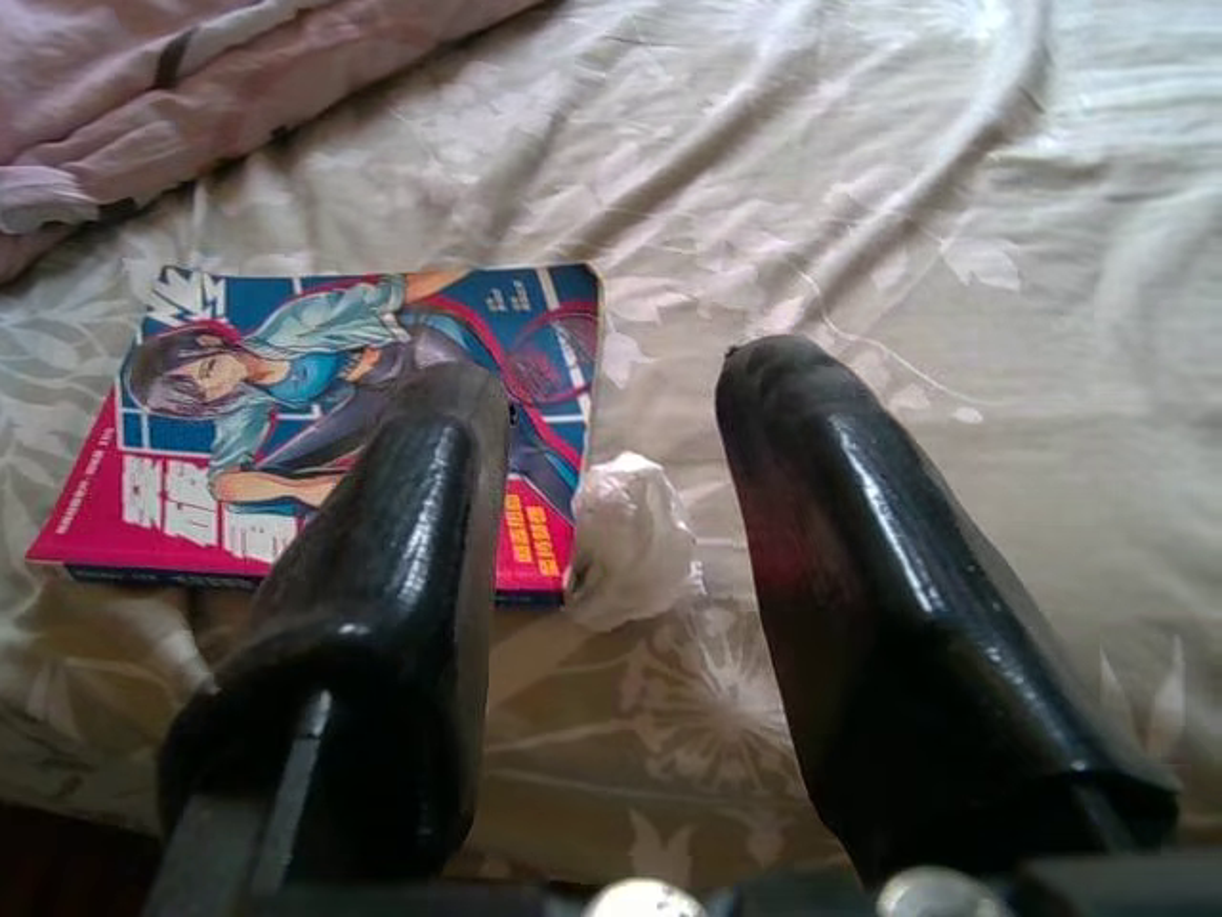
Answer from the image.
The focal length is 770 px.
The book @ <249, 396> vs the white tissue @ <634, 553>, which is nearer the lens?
The white tissue.
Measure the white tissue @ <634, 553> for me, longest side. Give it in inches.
2.2in.
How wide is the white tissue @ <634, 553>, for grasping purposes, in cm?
4.0cm.
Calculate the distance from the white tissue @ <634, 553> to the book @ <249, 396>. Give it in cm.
17.5cm.
